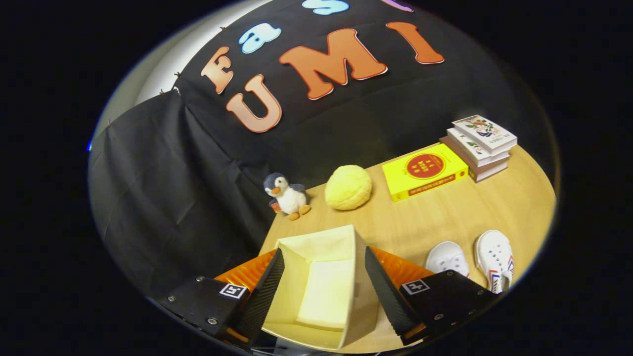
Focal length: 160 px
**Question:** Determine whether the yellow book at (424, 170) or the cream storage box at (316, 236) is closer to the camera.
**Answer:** The cream storage box

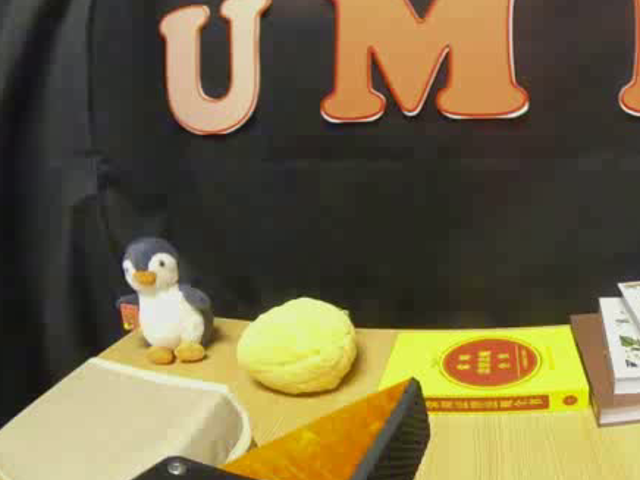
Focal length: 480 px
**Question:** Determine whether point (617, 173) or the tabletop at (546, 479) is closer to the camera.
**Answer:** The tabletop at (546, 479)

